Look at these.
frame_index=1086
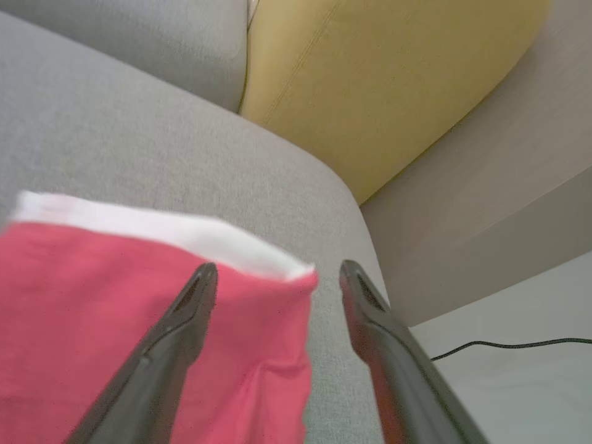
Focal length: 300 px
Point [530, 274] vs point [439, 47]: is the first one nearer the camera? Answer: No.
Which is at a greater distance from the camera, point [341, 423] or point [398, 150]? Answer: Point [398, 150].
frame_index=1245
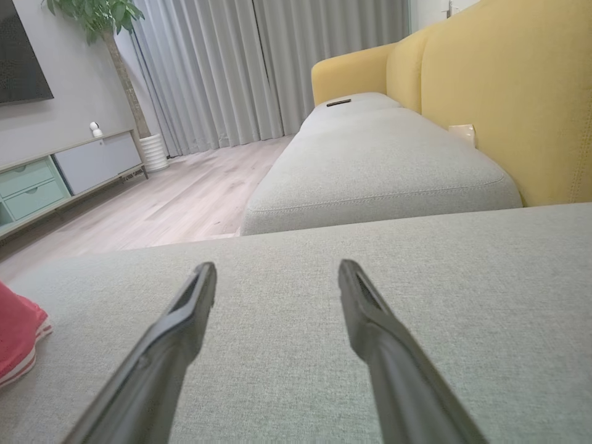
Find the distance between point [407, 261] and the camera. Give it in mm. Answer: Around 301 millimeters.
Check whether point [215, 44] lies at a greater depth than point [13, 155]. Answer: Yes.
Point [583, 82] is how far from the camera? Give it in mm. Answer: Around 459 millimeters.
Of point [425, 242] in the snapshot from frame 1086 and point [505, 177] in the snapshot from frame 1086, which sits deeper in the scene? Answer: Point [425, 242] in the snapshot from frame 1086.
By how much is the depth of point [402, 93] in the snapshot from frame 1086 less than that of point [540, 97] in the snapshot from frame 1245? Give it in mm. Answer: 79 millimeters.
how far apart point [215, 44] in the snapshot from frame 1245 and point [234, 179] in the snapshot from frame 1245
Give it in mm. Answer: Around 2098 millimeters.
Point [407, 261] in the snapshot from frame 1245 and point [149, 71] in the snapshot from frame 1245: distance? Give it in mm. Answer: Around 4353 millimeters.
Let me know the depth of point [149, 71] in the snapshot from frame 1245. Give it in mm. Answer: Around 3725 millimeters.
